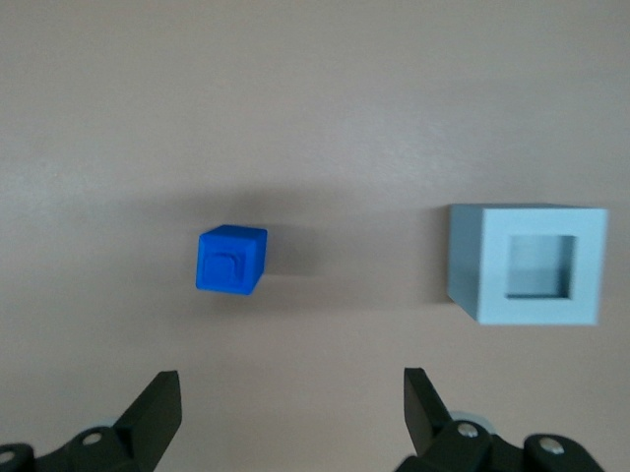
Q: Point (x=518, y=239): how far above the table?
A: 6.9 cm.
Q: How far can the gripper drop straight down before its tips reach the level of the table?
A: 21.9 cm.
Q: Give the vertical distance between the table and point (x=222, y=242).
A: 6.9 cm.
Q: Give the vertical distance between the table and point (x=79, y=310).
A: 0.0 cm.
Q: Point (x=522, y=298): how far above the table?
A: 7.5 cm.
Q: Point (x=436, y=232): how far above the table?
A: 0.0 cm.
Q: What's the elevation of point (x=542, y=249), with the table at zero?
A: 6.9 cm.
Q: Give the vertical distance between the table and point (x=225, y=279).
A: 7.4 cm.
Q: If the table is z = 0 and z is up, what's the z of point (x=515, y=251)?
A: 6.9 cm.
